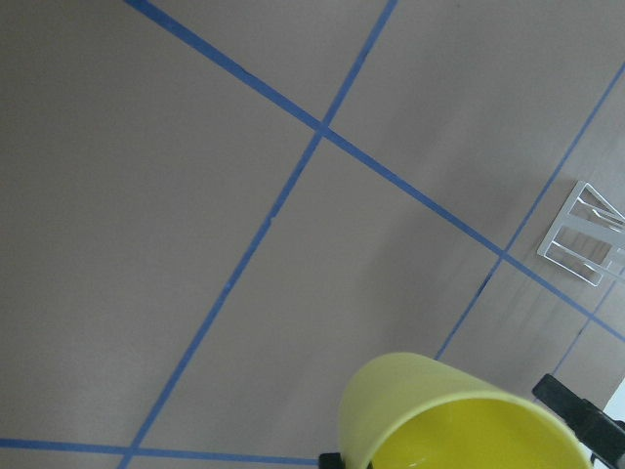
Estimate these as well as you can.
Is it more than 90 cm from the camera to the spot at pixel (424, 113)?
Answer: no
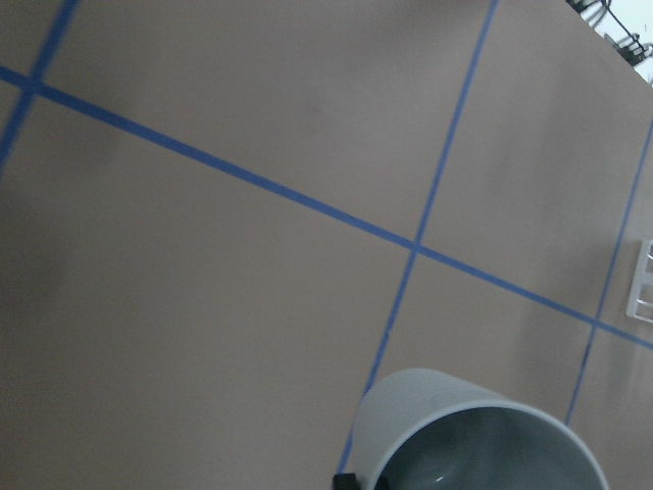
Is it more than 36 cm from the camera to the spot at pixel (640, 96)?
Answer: yes
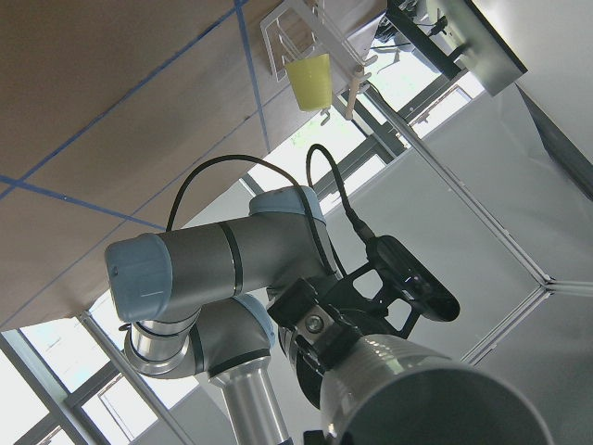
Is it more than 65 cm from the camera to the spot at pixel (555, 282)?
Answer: yes
